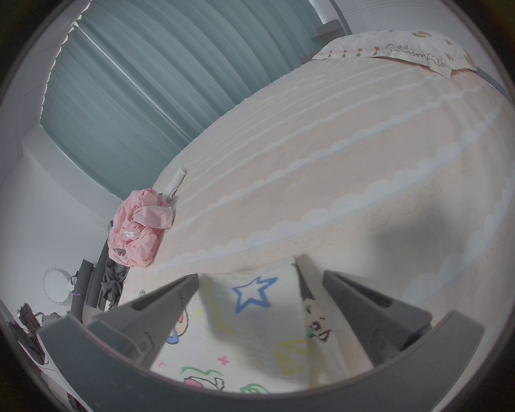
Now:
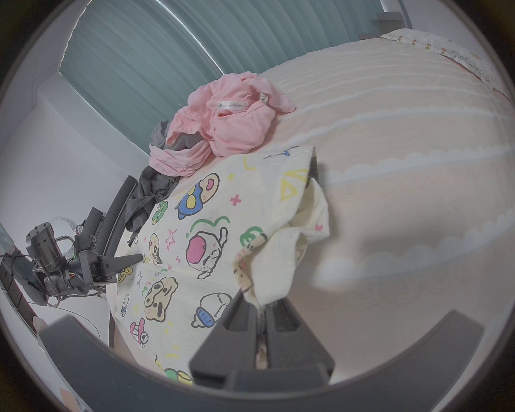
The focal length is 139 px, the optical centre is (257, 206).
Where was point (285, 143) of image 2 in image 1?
[155, 268]
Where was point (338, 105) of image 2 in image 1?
[181, 233]
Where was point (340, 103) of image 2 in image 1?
[183, 231]
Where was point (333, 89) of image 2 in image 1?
[194, 200]
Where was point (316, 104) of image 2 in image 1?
[177, 225]
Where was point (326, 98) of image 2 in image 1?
[184, 217]
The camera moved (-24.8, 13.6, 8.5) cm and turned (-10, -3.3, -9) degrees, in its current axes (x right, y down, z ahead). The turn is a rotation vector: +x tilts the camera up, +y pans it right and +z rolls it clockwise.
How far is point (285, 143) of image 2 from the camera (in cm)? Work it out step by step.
Same point in image 1: (155, 268)
Lens distortion: too large to triangulate
Depth ~ 17.5 cm
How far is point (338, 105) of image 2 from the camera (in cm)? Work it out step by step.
Same point in image 1: (181, 233)
Lens distortion: too large to triangulate
Depth ~ 16.0 cm
